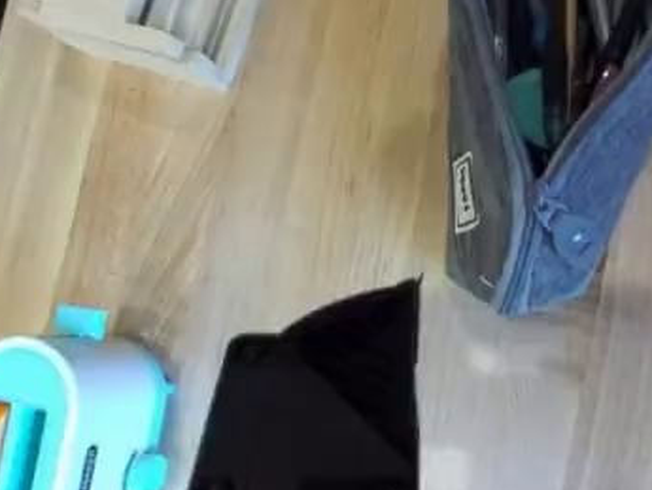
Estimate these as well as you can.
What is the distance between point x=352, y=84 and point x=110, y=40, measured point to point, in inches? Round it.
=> 5 in.
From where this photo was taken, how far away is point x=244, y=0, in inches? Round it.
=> 17 in.
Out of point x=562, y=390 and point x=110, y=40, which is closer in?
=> Point x=562, y=390.
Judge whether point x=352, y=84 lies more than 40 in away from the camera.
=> No.
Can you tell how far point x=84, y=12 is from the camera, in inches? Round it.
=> 16 in.
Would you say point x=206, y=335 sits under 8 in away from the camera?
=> No.
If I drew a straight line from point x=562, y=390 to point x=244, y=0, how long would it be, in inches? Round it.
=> 12 in.
